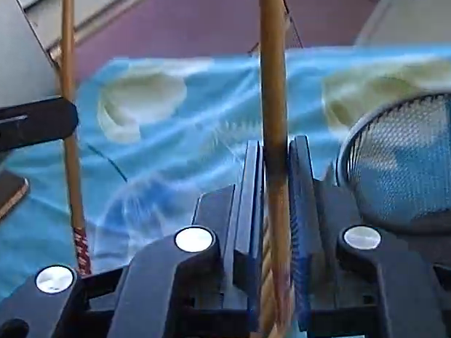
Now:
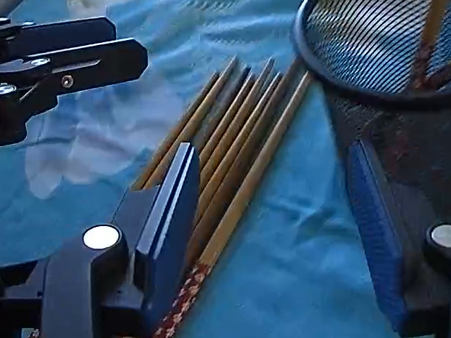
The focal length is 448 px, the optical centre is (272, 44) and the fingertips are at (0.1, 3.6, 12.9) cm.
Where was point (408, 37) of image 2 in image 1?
[424, 151]
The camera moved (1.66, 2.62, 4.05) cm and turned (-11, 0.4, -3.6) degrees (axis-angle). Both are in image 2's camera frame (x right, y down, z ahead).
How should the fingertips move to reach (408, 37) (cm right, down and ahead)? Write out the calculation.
Match in image 1: (424, 151)
Lens distortion: too large to triangulate
Depth by eye ≈ 17.9 cm
Right of the camera ≈ 5.6 cm
Down from the camera ≈ -0.3 cm
From the fingertips = (right, down, depth) − fingertips = (5.6, -0.3, 17.9) − (0.1, 3.6, 12.9) = (5.5, -3.9, 5.0) cm
Between the fingers? no
